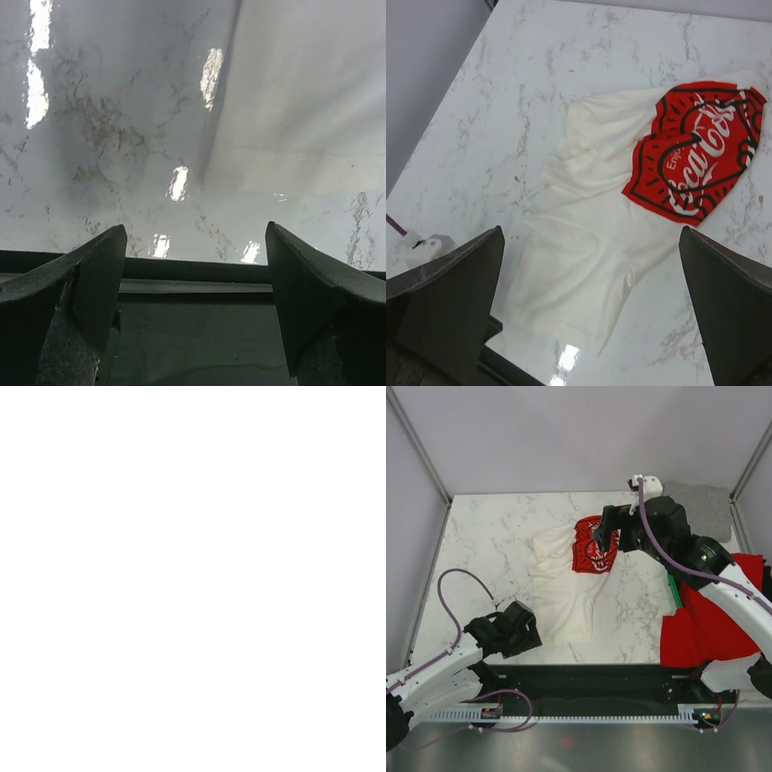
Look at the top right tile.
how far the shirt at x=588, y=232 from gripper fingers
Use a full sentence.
Measured from the fingertips, the shirt at x=588, y=232 is 0.383 m away.
